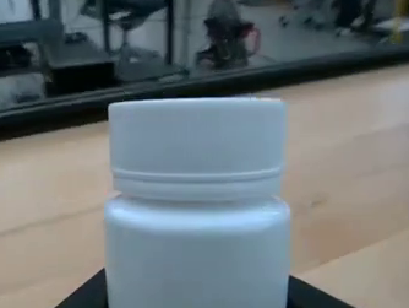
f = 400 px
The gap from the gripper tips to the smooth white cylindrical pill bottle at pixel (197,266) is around 0.04 metres.
